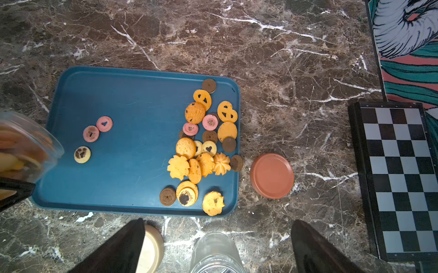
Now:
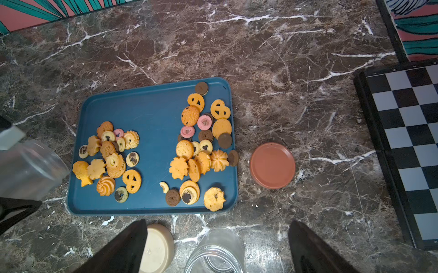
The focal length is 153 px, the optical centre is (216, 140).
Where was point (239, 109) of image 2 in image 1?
[245, 114]
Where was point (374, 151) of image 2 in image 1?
[357, 173]
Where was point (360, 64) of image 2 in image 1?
[354, 94]
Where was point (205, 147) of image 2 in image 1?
[209, 148]
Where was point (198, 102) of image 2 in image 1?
[205, 100]
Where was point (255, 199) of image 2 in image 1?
[252, 206]
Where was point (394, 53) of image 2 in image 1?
[380, 90]
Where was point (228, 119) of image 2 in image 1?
[234, 123]
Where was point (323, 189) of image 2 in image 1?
[313, 203]
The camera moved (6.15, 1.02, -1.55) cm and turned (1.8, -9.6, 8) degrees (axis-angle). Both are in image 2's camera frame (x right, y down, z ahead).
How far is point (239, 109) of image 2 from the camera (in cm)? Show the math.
Same point in image 1: (245, 114)
Lens distortion: small
Corrected for the turn = (245, 114) rotated by (-1.8, 9.6, -8) degrees = (269, 112)
Disparity in x = 269 - 239 = 30 px
Pixels from centre = 269 - 216 = 53 px
Depth = (focal length · move right - pixels from centre · move ahead) / disparity = (153 · 6.15 - 53 · (-1.55)) / 30 = (940.95 - (-82.15)) / 30 = 1023.1 / 30 = 34.1 cm
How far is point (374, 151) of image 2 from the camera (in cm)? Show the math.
Same point in image 1: (357, 173)
Lens distortion: small
Corrected for the turn = (357, 173) rotated by (-1.8, 9.6, -8) degrees = (419, 159)
Disparity in x = 419 - 374 = 45 px
Pixels from centre = 419 - 216 = 203 px
Depth = (focal length · move right - pixels from centre · move ahead) / disparity = (153 · 6.15 - 203 · (-1.55)) / 45 = (940.95 - (-314.65)) / 45 = 1255.6 / 45 = 27.9 cm
